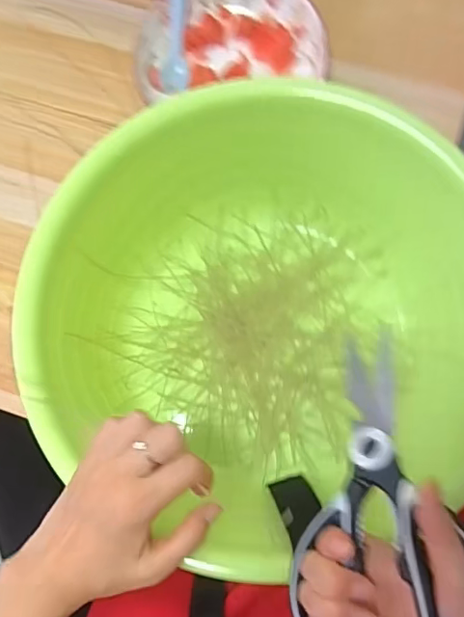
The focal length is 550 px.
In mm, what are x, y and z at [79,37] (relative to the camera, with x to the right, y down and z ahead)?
(-155, -271, 606)

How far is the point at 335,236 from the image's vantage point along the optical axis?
52.8 cm

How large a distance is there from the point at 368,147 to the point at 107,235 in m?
0.22

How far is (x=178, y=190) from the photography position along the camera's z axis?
1.622ft

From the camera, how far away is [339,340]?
49.8cm

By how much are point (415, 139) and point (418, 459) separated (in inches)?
9.59

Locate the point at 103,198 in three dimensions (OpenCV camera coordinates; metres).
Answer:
(-0.098, -0.081, 0.435)

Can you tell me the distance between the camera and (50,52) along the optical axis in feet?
1.99

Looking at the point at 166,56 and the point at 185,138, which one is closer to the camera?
the point at 185,138

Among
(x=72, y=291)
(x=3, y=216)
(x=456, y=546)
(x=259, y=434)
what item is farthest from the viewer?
(x=3, y=216)

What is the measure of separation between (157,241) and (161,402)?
142mm

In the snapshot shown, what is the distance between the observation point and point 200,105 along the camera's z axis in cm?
45.2

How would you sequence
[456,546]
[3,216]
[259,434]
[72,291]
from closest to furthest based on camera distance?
1. [456,546]
2. [72,291]
3. [259,434]
4. [3,216]

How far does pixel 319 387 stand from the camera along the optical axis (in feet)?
1.59

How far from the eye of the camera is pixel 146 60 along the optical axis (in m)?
0.57

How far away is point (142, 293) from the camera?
499mm

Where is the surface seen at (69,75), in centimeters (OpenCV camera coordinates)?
(-16.4, -23.0, 59.6)

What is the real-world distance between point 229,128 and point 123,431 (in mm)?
275

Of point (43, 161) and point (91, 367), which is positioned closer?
point (91, 367)

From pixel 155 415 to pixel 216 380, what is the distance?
0.06 meters

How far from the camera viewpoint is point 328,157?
0.48 meters

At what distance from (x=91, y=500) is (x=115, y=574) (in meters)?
0.04

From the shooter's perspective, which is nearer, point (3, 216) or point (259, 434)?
point (259, 434)
